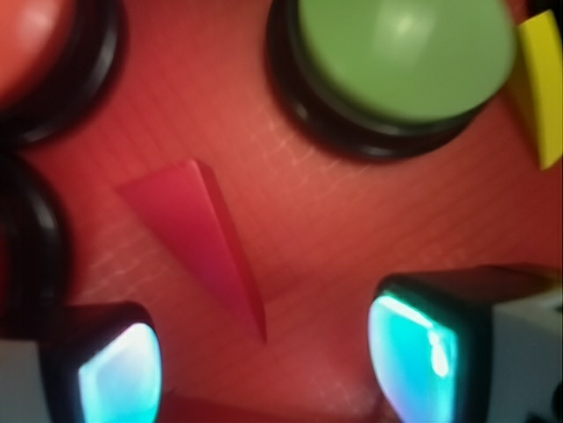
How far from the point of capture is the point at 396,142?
9.7cm

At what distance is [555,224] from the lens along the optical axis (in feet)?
0.383

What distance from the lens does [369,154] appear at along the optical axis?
0.339ft

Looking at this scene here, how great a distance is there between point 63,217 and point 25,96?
4.5 cm

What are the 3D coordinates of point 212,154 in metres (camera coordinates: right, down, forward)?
(-0.021, -0.023, 0.110)

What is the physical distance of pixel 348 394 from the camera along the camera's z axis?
115mm

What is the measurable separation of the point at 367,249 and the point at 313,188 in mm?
32

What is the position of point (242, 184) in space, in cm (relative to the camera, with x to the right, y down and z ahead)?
(-0.9, -1.2, 11.0)

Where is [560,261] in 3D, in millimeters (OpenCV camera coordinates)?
(133, 21, 117)

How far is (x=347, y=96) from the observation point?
3.29 inches

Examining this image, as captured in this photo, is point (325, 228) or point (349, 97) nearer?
point (349, 97)

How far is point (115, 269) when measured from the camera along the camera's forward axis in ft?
0.359

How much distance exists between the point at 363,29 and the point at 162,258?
100 mm

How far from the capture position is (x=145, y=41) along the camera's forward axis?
107 millimetres

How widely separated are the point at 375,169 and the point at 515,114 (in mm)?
67

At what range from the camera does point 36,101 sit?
0.316 ft

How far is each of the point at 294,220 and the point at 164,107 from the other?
66 mm

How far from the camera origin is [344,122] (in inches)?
3.66

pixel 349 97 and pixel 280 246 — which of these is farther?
pixel 280 246

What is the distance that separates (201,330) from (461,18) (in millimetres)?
133
